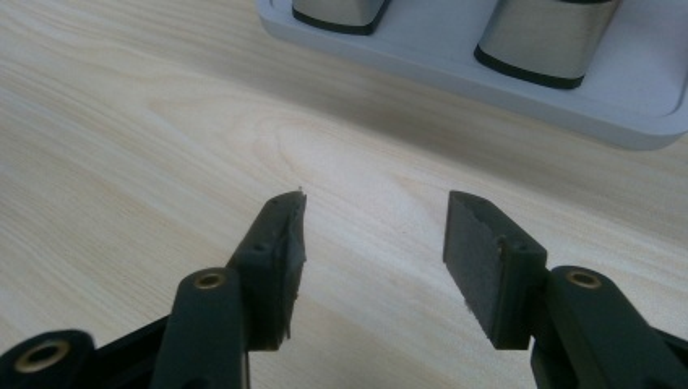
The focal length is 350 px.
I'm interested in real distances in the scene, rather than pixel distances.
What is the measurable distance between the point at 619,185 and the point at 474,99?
7.2 centimetres

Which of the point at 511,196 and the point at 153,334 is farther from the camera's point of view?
the point at 511,196

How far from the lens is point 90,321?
0.542 feet

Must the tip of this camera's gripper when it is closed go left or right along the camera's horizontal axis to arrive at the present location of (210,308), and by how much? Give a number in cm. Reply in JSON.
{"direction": "left", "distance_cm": 3.2}

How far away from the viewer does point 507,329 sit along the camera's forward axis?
0.245ft

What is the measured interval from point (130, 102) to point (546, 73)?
0.752 feet

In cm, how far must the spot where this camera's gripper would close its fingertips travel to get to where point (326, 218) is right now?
5.5

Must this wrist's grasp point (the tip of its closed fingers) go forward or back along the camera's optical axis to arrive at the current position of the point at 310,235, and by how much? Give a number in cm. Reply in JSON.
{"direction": "forward", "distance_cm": 5.0}

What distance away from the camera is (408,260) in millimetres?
150

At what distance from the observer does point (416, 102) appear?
0.588ft

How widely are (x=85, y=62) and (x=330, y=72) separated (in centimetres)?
17.3

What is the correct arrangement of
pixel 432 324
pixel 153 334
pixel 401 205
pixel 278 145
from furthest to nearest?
pixel 278 145
pixel 401 205
pixel 432 324
pixel 153 334

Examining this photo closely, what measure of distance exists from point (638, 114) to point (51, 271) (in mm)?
288

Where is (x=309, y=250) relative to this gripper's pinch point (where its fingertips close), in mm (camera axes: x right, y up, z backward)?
(-24, -19, -47)

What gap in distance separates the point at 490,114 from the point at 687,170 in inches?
3.12

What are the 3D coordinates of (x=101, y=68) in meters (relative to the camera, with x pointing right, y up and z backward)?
(-0.160, 0.083, -0.231)

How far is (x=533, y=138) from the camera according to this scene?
16.0cm

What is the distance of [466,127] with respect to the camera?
0.553 ft

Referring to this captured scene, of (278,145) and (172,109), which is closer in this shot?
(278,145)

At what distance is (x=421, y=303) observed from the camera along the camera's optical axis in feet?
0.469

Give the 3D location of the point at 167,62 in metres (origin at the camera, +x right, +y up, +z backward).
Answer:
(-0.112, 0.084, -0.223)

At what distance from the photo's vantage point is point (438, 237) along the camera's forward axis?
0.152m

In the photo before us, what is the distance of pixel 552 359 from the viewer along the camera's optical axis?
66 mm

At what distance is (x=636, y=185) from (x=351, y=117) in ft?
0.421

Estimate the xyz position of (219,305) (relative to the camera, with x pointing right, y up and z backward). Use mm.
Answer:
(-21, -19, -61)

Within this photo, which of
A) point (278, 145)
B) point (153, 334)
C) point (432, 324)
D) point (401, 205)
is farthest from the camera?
point (278, 145)
